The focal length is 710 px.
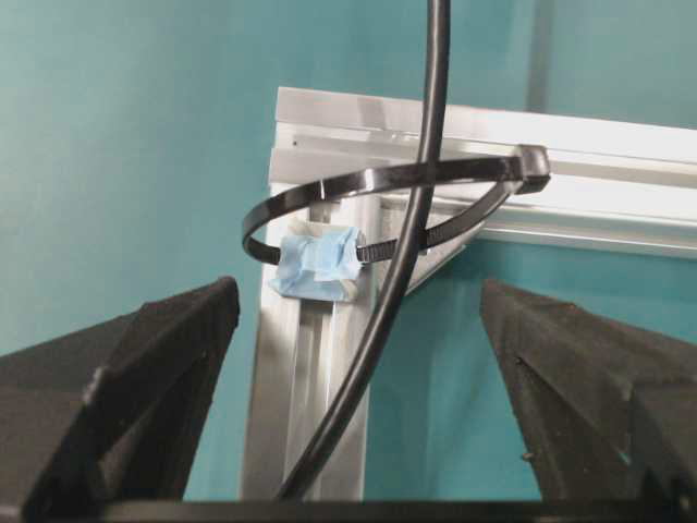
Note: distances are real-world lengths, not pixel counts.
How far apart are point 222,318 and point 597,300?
12.0cm

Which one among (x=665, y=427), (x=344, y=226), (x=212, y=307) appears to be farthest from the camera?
(x=344, y=226)

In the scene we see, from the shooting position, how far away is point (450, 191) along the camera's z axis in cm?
18.1

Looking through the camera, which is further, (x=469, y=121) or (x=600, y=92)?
(x=600, y=92)

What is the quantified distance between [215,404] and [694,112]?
0.175m

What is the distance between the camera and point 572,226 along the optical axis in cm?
19.1

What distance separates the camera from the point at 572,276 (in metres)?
0.211

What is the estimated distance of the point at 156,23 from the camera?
0.221 meters

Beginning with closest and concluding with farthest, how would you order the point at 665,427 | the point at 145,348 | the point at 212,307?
the point at 665,427
the point at 145,348
the point at 212,307

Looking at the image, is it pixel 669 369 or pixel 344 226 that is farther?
pixel 344 226

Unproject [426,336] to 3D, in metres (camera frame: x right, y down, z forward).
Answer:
(0.023, 0.018, 0.203)

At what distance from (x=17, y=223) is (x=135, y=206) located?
0.033 meters

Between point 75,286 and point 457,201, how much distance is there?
0.354 feet

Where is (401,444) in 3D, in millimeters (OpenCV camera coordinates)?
(16, 47, 195)

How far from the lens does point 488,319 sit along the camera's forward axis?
0.152m

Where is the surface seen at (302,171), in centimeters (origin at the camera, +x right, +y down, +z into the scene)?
(-1.1, -2.5, 18.0)

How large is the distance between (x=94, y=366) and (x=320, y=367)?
0.293ft

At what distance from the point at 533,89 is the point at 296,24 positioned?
0.078 meters

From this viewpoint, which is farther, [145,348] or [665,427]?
[145,348]

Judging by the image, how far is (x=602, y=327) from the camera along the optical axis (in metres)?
0.109

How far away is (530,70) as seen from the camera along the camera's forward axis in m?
0.227

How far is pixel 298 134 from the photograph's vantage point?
0.616 ft

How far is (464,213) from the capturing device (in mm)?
151
